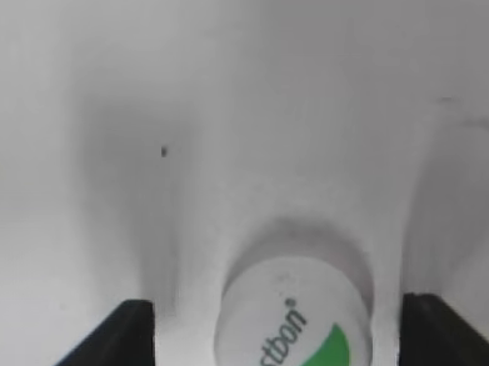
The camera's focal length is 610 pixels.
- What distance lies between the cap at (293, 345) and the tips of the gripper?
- Around 0.4 in to the cap at (293, 345).
